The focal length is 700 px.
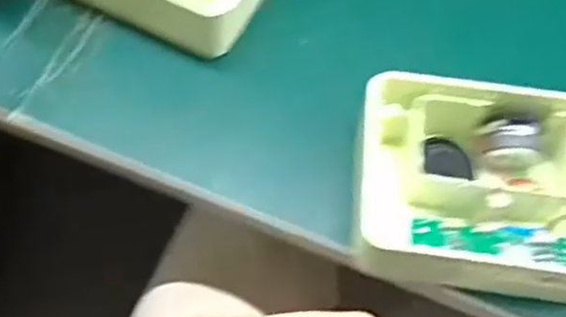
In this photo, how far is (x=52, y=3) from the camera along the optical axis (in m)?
0.460

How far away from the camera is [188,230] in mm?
513

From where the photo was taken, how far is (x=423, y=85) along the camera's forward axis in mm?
406

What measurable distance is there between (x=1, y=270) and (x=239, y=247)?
575 mm

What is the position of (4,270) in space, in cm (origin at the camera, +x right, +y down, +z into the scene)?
(-38.8, 15.7, 95.5)

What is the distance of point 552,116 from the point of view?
1.351ft

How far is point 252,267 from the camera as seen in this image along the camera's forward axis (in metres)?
0.511

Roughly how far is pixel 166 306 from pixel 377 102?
0.220 m

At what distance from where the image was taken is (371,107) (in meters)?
0.396

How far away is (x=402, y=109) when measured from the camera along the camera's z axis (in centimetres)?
40.7

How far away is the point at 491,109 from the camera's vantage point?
1.367ft

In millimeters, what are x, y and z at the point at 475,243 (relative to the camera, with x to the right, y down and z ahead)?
(99, 43, 382)

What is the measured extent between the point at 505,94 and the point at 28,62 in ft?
0.972

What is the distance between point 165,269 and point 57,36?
18.7cm

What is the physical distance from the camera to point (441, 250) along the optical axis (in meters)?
0.379

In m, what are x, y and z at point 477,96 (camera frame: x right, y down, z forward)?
(0.109, -0.036, 0.409)
